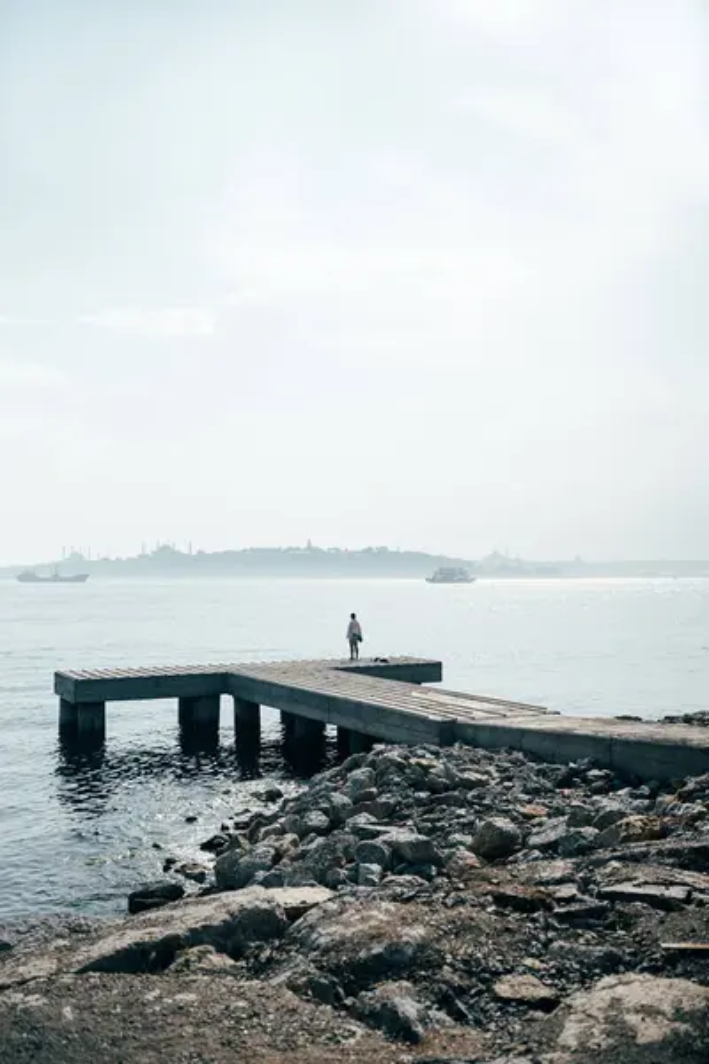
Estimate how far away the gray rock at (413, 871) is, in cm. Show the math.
Opposite edges: (395, 866), (437, 874)
Real size ≈ 38.5 cm
Size in pixels = √((437 − 395)² + (874 − 866)²) = 43 px
Focal length ≈ 1030 px
Depth = focal length × real size / size in pixels = 1030 × 38.5 / 43 = 922.2 cm
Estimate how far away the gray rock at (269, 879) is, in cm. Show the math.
Opposite edges: (254, 879), (284, 877)
Real size ≈ 31.1 cm
Size in pixels = √((284 − 254)² + (879 − 877)²) = 30 px
Depth = focal length × real size / size in pixels = 1030 × 31.1 / 30 = 1067.8 cm
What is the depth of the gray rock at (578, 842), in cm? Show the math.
Opposite edges: (558, 842), (596, 842)
Real size ≈ 34.3 cm
Size in pixels = 596 − 558 = 38 px
Depth = focal length × real size / size in pixels = 1030 × 34.3 / 38 = 929.7 cm
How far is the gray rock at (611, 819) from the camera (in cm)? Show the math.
Opposite edges: (593, 826), (624, 810)
Real size ≈ 35.1 cm
Size in pixels = √((624 − 593)² + (826 − 810)²) = 35 px
Depth = focal length × real size / size in pixels = 1030 × 35.1 / 35 = 1032.9 cm
